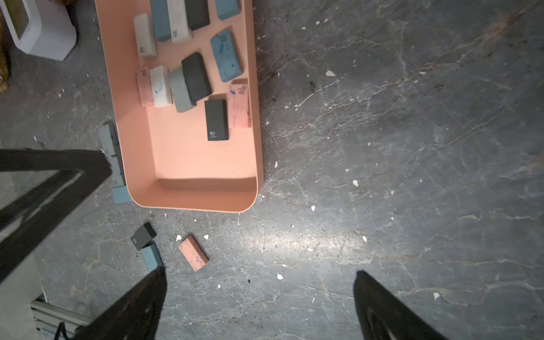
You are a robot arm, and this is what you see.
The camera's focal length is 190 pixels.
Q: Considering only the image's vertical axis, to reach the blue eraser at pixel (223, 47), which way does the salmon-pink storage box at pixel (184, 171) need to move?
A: up
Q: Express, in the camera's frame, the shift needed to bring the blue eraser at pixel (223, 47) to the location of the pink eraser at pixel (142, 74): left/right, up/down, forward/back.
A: left 11.8 cm, down 0.7 cm and forward 4.5 cm
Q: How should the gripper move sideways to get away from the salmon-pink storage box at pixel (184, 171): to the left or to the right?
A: right
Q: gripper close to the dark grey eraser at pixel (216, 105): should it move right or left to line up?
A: left
